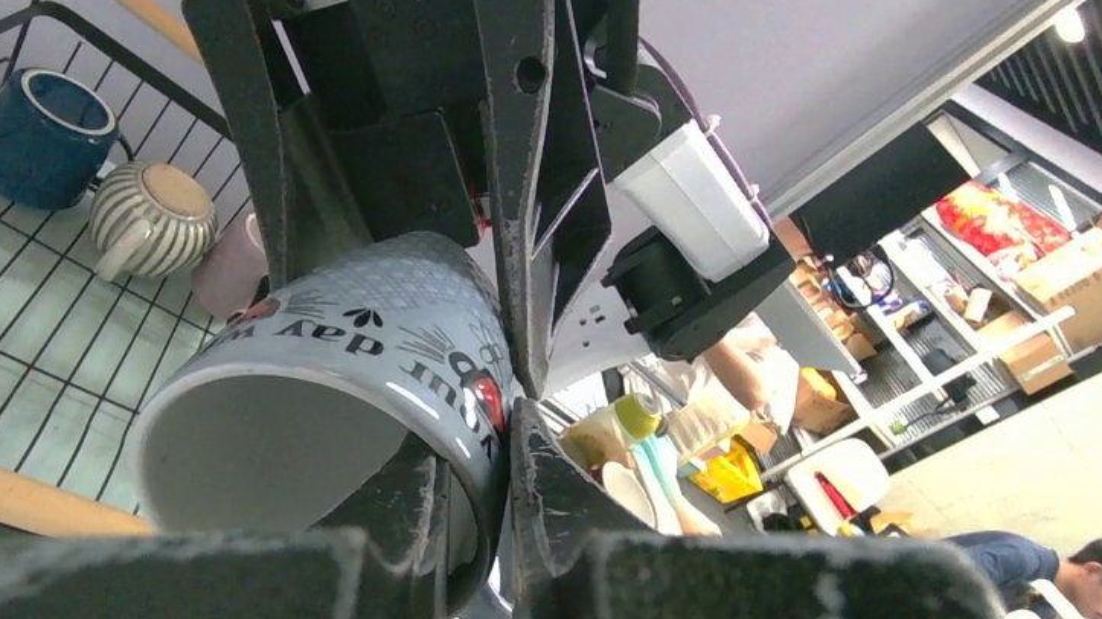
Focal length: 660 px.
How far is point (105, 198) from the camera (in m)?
0.56
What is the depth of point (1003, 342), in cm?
328.1
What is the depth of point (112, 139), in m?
0.56
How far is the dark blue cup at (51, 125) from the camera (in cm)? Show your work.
Real size ≈ 11.5 cm
Edges: (8, 199), (77, 81)
Size in the image = √((77 - 8)² + (199 - 81)²) = 137 px
Depth = focal length · real size / size in the image = 660 · 11.5 / 137 = 55.4 cm
